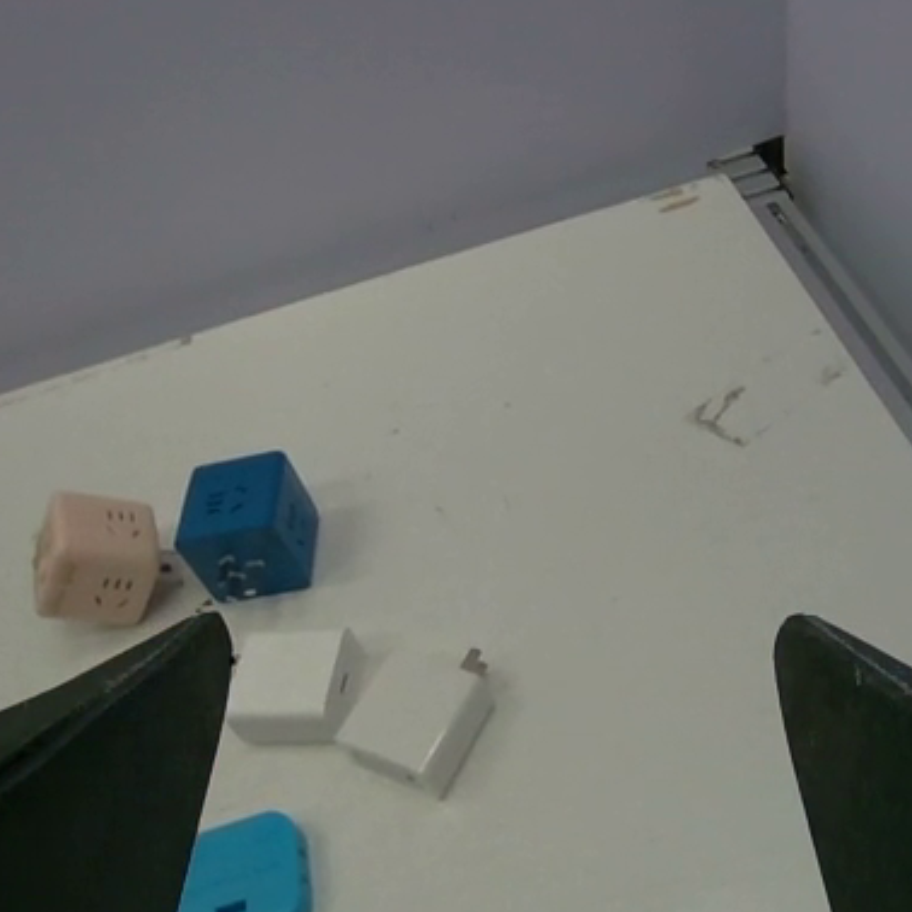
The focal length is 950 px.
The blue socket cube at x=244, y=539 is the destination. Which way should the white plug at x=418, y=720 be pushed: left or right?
left
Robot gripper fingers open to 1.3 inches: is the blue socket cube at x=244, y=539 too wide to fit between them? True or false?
true
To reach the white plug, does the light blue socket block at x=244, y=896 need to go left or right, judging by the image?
right
